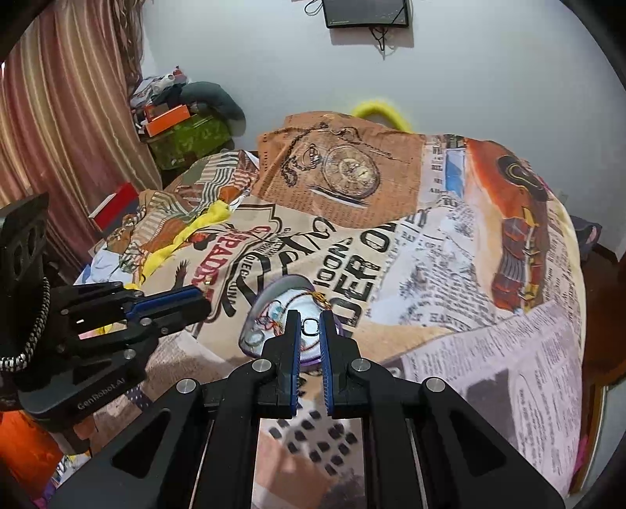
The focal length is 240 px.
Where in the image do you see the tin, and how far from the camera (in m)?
[256,313], 0.250 m

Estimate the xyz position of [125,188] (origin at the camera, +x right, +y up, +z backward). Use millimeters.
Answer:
(-880, 345, -909)

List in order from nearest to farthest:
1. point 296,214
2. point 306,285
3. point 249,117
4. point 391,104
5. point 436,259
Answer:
point 306,285 < point 436,259 < point 296,214 < point 391,104 < point 249,117

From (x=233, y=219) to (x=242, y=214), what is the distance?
0.021 m

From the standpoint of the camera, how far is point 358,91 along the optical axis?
1.021 metres

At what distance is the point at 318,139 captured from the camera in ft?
1.590

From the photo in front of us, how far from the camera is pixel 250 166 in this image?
2.912 feet

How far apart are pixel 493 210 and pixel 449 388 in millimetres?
458

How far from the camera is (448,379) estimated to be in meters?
0.159

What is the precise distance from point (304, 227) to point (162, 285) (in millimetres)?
273

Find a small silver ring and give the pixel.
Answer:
(310, 325)

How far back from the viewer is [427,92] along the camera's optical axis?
859mm

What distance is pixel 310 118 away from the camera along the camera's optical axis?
0.547m

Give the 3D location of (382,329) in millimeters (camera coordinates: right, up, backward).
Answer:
(78, -71, -229)

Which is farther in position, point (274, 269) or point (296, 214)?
point (296, 214)

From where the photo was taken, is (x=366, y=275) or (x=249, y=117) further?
(x=249, y=117)

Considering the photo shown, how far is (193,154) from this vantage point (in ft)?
3.466

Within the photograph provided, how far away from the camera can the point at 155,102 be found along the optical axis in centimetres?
105.4

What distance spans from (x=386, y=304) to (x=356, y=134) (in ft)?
1.475
